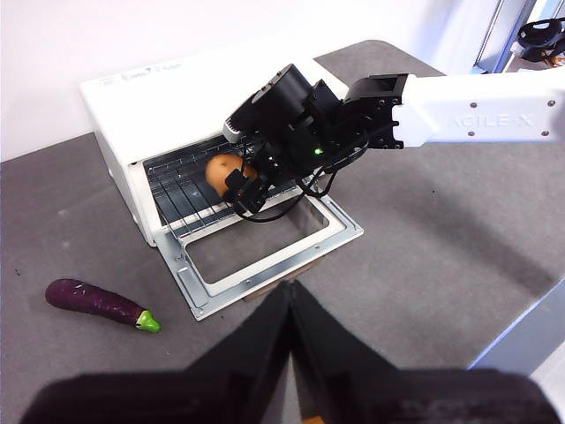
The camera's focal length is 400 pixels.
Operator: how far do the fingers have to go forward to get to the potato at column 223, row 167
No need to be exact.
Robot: 42 cm forward.
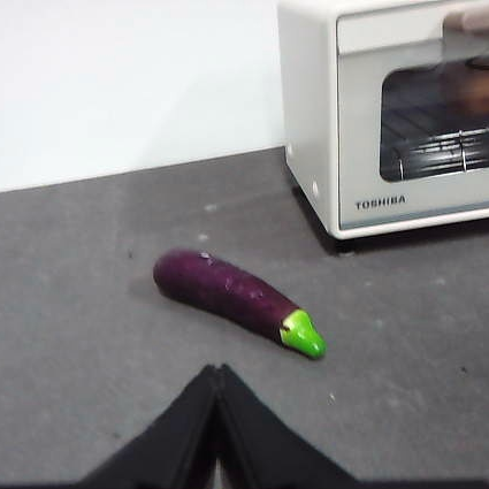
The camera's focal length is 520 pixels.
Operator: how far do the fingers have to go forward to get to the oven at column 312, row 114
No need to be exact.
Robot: 36 cm forward.
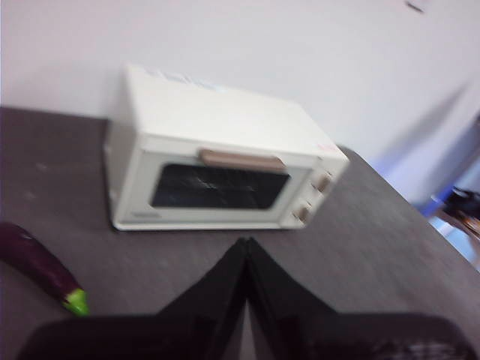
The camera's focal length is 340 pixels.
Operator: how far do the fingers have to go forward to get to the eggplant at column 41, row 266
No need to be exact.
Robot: 24 cm forward.
